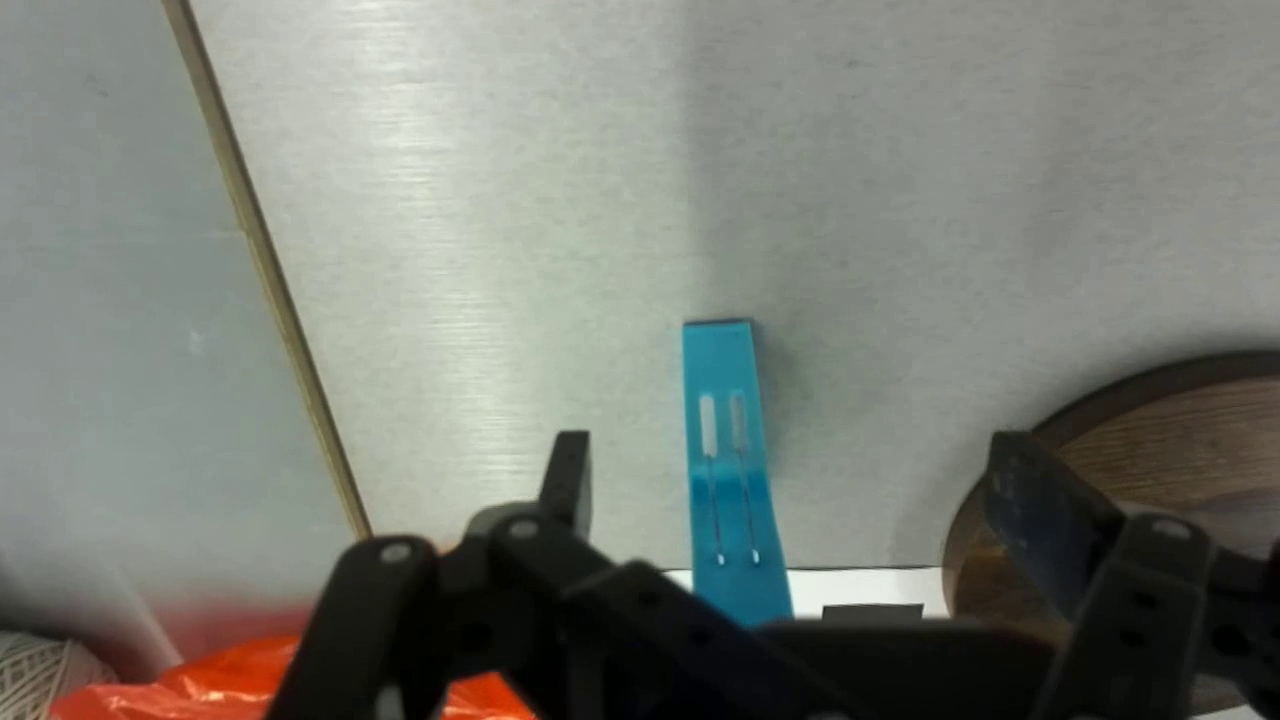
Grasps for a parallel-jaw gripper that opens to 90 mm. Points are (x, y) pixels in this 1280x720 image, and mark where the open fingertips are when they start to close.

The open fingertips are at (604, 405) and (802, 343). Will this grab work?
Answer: No

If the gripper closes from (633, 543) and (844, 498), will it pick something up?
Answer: Yes

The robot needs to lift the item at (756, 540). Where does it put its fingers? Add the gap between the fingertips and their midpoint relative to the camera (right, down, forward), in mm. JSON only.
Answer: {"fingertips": [[644, 515], [822, 496]], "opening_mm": 47, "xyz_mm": [23, 38, 191]}

